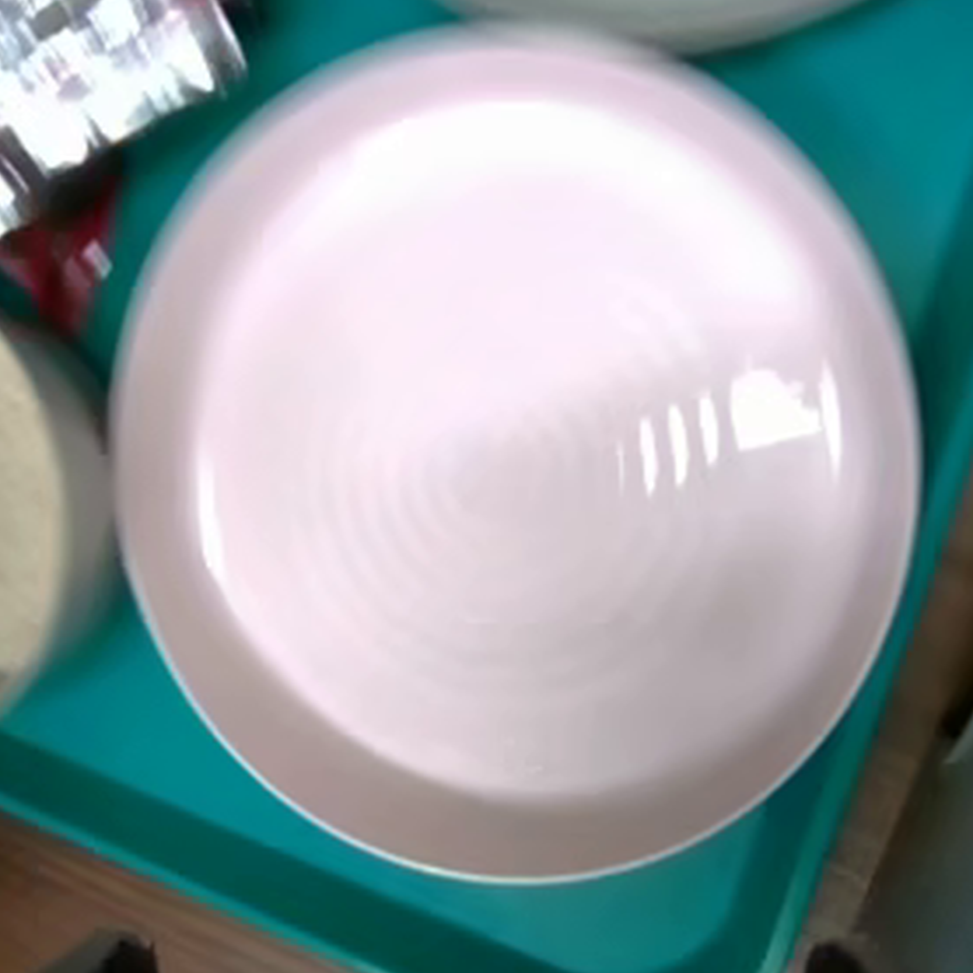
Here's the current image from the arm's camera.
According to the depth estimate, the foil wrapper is 26cm from the camera.
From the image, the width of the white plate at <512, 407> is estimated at 19cm.
